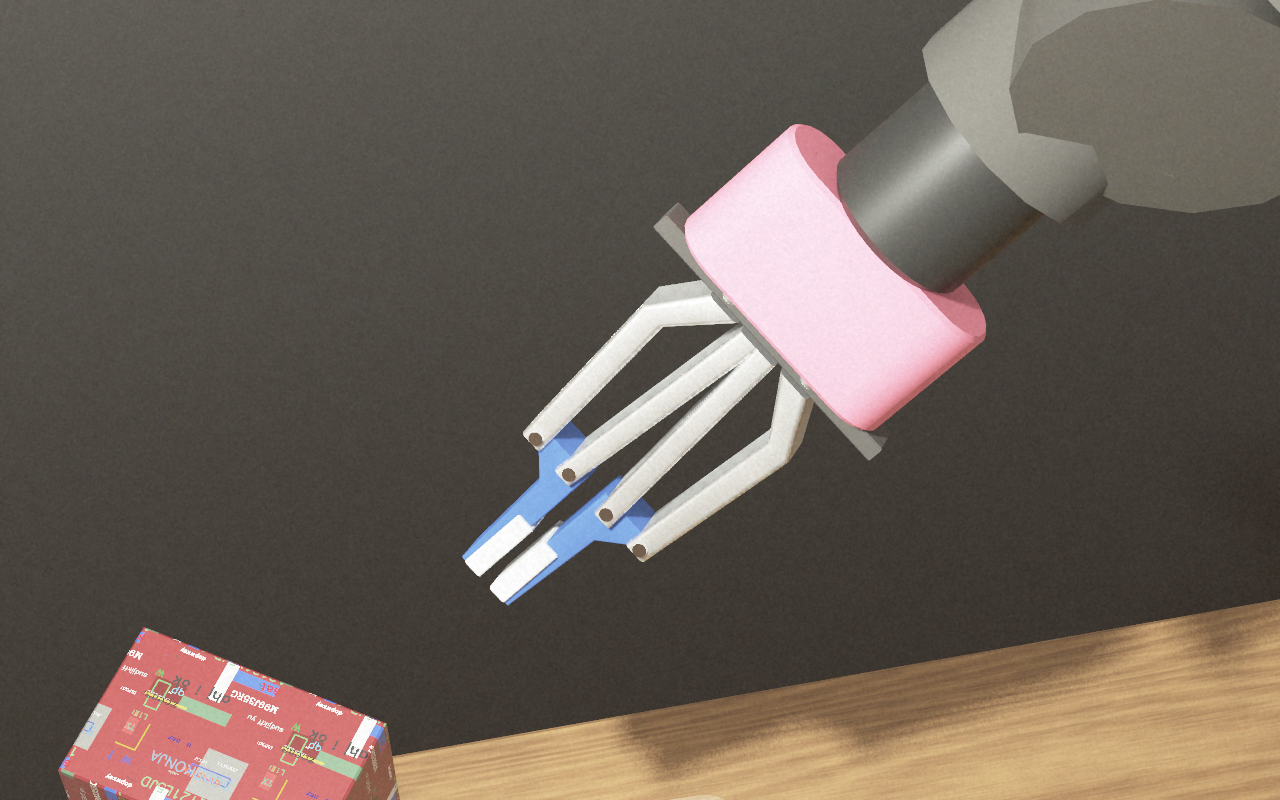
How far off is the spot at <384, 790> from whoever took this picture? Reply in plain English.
Somewhere near 1102 millimetres.
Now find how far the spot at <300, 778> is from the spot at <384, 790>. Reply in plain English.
Roughly 45 millimetres in a straight line.
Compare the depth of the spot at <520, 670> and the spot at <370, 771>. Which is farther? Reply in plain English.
The spot at <520, 670>, I'd say.
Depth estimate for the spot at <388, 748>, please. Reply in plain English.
Around 1089 millimetres.
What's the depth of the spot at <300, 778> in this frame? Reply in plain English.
1065 millimetres or so.
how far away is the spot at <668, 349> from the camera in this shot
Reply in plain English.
Close to 1572 millimetres.
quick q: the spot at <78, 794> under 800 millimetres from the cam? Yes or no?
No.
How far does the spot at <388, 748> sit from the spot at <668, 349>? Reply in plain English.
About 513 millimetres, straight-line.
